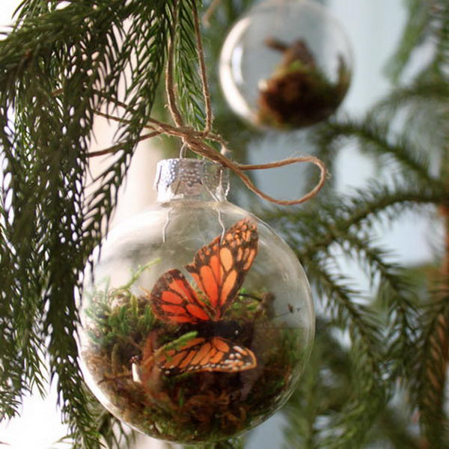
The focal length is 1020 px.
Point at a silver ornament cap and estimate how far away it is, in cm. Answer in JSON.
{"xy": [191, 180], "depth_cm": 34.6}
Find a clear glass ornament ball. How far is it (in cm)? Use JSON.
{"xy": [194, 314], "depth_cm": 31.0}
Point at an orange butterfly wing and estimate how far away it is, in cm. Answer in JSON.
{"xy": [225, 265], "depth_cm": 31.7}
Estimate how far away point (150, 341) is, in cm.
31.1
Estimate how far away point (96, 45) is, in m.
0.307
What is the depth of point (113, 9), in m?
0.313
